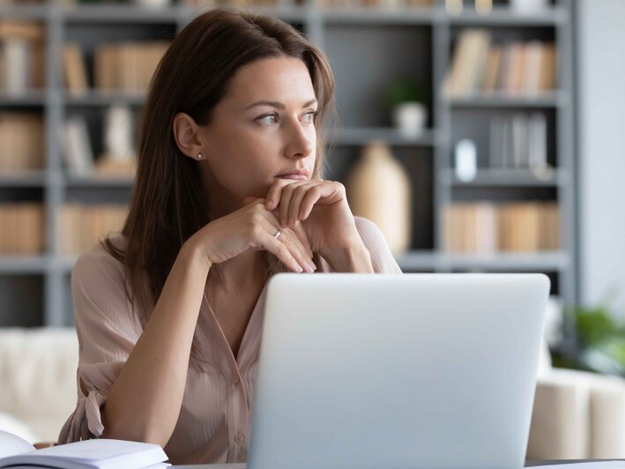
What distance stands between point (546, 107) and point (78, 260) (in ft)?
12.5

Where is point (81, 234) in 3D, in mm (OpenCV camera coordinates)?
(-1056, 2, 4738)

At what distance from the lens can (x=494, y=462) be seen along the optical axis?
3.42ft

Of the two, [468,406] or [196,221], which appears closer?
[468,406]

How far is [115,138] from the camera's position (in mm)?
4740

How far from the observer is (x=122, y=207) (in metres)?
4.85

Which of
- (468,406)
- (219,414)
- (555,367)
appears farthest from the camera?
(555,367)

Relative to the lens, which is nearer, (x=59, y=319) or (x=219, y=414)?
(x=219, y=414)

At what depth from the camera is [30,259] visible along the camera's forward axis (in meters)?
4.65

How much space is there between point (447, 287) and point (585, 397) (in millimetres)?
2788

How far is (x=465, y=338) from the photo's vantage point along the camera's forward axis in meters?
1.00

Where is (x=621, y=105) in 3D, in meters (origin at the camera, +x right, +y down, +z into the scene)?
(1.44, -0.60, 4.87)

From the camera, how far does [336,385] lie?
3.19 feet

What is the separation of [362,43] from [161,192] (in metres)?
3.53

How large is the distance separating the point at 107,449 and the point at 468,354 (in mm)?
358

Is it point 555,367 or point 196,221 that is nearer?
point 196,221

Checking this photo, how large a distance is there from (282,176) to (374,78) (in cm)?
359

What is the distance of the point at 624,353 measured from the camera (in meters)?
4.37

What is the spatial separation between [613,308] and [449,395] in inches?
159

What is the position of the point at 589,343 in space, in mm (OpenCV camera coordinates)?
(1204, 474, 4543)

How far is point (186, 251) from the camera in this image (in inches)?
54.2

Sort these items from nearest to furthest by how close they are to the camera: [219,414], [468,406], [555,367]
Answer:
[468,406] < [219,414] < [555,367]

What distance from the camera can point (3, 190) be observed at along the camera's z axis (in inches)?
194
